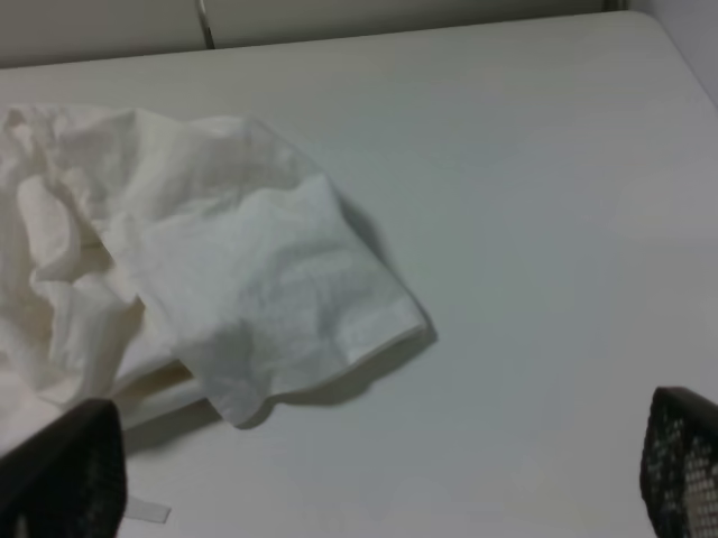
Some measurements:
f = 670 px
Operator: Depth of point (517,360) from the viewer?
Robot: 39.6 centimetres
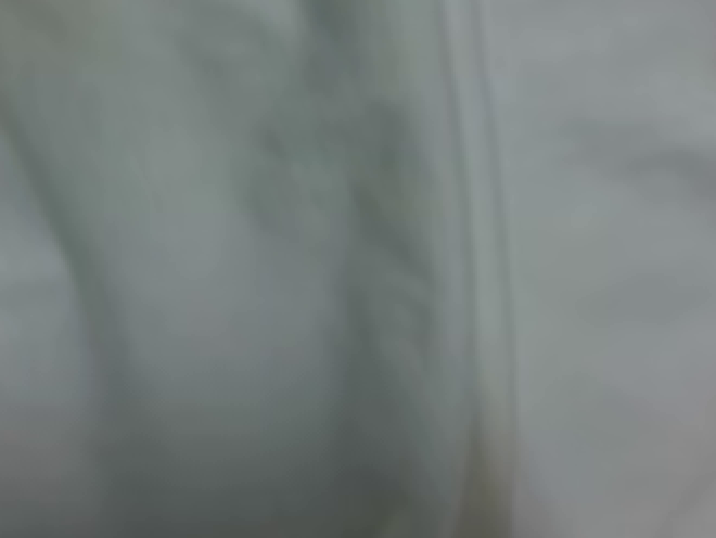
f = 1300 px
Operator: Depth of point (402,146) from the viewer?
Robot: 19.4 centimetres
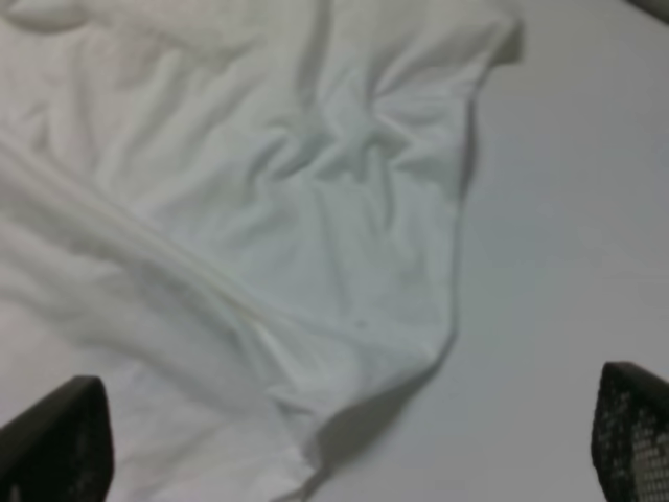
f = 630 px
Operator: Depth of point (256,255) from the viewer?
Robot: 37.2 centimetres
